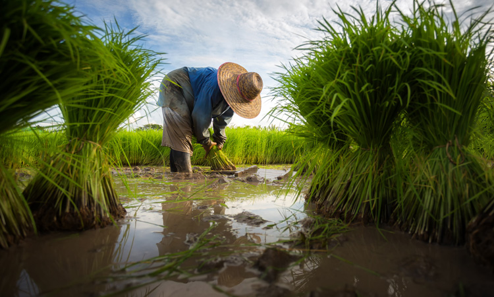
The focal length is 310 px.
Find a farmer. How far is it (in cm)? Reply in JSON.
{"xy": [205, 105], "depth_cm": 197.4}
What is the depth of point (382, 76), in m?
0.927
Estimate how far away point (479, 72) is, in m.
0.859
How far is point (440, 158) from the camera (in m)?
0.865
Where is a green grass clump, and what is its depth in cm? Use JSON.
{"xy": [89, 135], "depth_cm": 93.7}
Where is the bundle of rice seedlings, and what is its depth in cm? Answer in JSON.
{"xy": [359, 111], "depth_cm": 95.7}
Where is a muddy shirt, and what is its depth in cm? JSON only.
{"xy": [198, 101], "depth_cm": 198.0}
